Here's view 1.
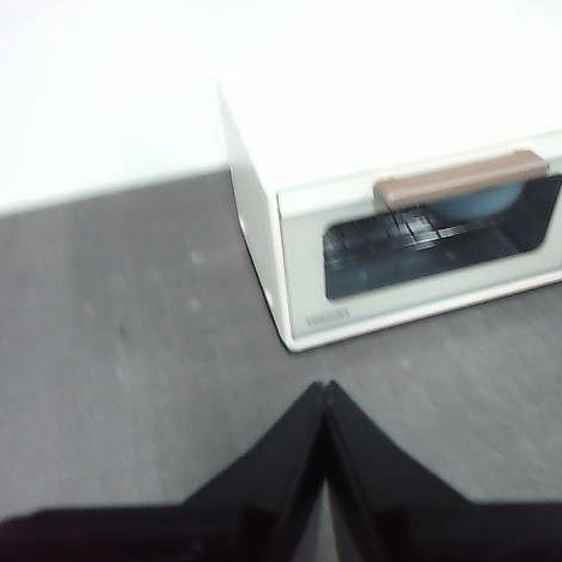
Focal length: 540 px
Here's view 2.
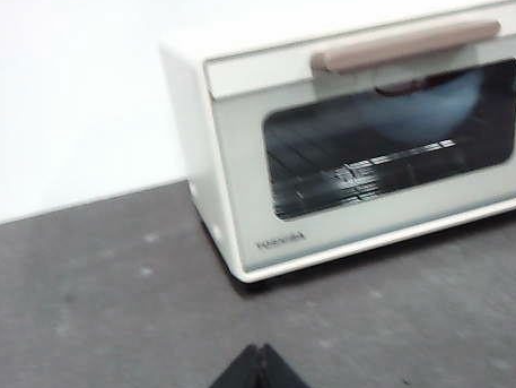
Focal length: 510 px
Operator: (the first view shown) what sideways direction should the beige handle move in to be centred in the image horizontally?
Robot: left
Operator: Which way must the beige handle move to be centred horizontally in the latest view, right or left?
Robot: left
